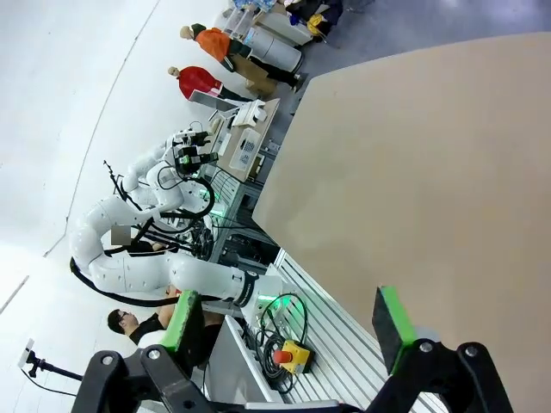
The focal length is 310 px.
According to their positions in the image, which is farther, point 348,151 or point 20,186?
point 20,186

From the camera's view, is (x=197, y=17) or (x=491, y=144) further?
(x=197, y=17)

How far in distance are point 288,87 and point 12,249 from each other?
3.962 m

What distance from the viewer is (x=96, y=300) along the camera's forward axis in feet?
9.209

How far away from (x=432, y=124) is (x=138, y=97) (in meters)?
3.497

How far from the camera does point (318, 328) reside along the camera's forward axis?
0.841 m

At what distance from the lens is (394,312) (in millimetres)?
111

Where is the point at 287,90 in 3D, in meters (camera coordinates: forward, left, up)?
(3.668, -0.126, 1.491)

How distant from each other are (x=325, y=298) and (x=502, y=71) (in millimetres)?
719

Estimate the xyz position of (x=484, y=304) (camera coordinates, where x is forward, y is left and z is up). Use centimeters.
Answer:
(33.7, -27.6, -12.4)

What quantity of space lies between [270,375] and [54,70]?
3.871 m

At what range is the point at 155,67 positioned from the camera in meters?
3.190

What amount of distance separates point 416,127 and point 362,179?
17.0 centimetres

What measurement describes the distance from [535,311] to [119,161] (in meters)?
3.825

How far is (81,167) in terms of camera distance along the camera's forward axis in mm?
3187

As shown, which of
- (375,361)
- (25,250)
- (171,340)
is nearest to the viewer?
(171,340)

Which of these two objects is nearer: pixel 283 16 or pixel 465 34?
pixel 465 34

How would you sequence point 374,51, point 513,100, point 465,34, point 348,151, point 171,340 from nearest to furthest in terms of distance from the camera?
point 171,340
point 513,100
point 348,151
point 465,34
point 374,51

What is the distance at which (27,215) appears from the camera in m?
3.030

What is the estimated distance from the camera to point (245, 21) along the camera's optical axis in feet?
10.763

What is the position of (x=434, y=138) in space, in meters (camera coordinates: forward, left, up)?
(0.513, -0.289, 0.133)

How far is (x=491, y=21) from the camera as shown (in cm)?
133.6

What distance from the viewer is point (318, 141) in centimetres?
91.8
